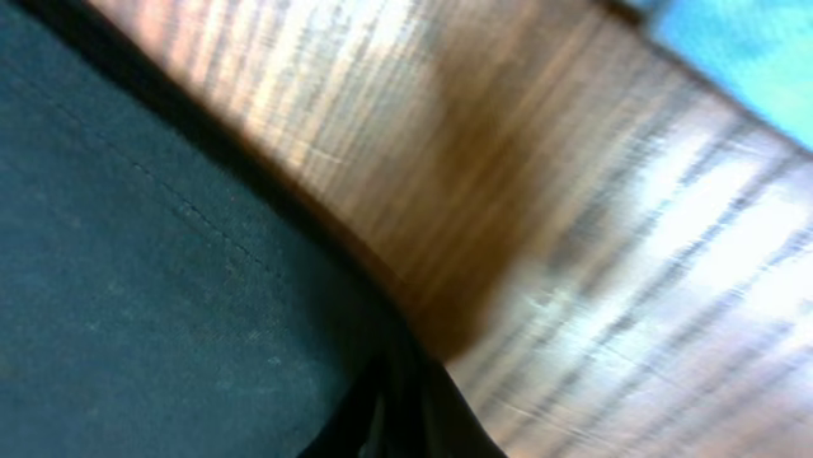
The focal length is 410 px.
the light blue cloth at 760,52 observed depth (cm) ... 5.3
